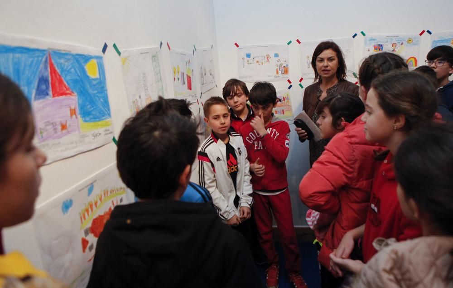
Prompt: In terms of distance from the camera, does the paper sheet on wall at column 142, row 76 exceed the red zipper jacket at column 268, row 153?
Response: No.

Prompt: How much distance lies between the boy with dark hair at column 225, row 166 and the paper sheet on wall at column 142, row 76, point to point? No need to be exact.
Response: ~70 centimetres.

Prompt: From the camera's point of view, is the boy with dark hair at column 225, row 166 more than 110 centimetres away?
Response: Yes.

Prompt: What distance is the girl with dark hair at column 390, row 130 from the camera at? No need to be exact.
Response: ~107 centimetres.

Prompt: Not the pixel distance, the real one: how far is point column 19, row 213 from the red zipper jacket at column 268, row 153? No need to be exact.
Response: ~167 centimetres.

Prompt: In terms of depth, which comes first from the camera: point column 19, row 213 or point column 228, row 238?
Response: Point column 19, row 213.

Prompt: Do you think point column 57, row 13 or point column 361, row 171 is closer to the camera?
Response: Point column 57, row 13.

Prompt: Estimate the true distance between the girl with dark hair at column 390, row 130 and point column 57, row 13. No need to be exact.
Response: ~107 centimetres.

